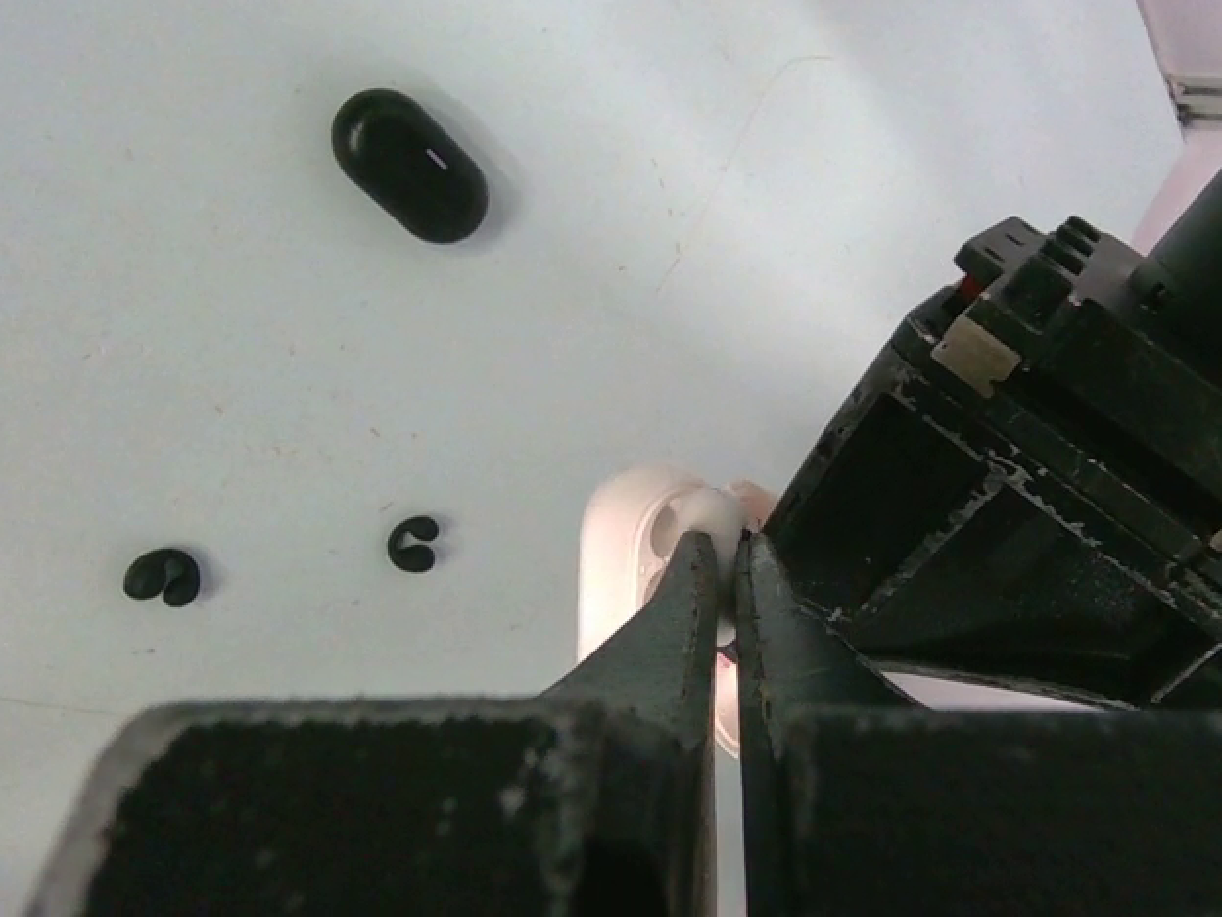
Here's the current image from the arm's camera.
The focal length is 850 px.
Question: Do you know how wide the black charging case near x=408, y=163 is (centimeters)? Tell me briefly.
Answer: 3.8 cm or so.

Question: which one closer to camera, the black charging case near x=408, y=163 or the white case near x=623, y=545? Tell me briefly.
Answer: The white case, I think.

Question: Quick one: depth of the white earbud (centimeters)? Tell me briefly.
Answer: Somewhere near 14.9 cm.

